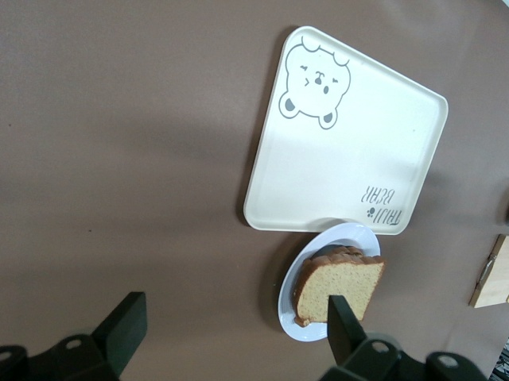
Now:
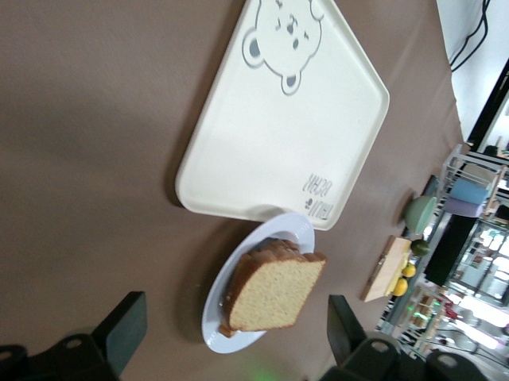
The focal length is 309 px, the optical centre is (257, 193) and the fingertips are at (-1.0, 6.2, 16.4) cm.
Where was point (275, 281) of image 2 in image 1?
[333, 281]
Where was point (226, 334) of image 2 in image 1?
[300, 324]
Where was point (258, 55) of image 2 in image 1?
[293, 108]
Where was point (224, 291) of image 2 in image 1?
[292, 289]
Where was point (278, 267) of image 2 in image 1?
[334, 269]
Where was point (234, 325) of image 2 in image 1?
[302, 316]
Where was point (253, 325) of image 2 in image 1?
[320, 317]
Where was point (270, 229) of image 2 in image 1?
[328, 238]
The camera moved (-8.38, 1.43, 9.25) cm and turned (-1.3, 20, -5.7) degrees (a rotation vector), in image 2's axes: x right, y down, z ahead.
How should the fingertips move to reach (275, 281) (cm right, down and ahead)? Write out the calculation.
Match in image 1: (333, 281)
Lens distortion: small
With the camera's turn undone = (333, 281) rotated by (1.3, -20, 5.7) degrees = (215, 273)
Shift in x = 215 - 275 = -60 px
Pixels from centre = 215 - 257 = -42 px
Depth = (focal length * move right - pixels from centre * move ahead) / shift = (309 * (-8.38) - (-42) * 9.25) / (-60) = (-2589.42 - (-388.5)) / (-60) = -2200.92 / (-60) = 36.7 cm
Right of the camera = (x - centre x) * depth / focal length = (275 - 257) * 36.7 / 309 = 2.1 cm
Down from the camera = (y - centre y) * depth / focal length = (281 - 193) * 36.7 / 309 = 10.5 cm
From the fingertips = (right, down, depth) - fingertips = (2.1, 10.5, 36.7) - (-1.0, 6.2, 16.4) = (3.1, 4.3, 20.3) cm
Between the fingers? no
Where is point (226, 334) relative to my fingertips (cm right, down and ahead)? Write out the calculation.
Match in image 1: (300, 324)
Lens distortion: small
With the camera's turn undone = (300, 324) rotated by (1.3, -20, 5.7) degrees = (178, 317)
Shift in x = 178 - 226 = -48 px
Pixels from centre = 178 - 257 = -79 px
Depth = (focal length * move right - pixels from centre * move ahead) / shift = (309 * (-8.38) - (-79) * 9.25) / (-48) = (-2589.42 - (-730.75)) / (-48) = -1858.67 / (-48) = 38.7 cm
Right of the camera = (x - centre x) * depth / focal length = (226 - 257) * 38.7 / 309 = -3.9 cm
Down from the camera = (y - centre y) * depth / focal length = (334 - 193) * 38.7 / 309 = 17.7 cm
From the fingertips = (right, down, depth) - fingertips = (-3.9, 17.7, 38.7) - (-1.0, 6.2, 16.4) = (-2.9, 11.5, 22.3) cm
Between the fingers? no
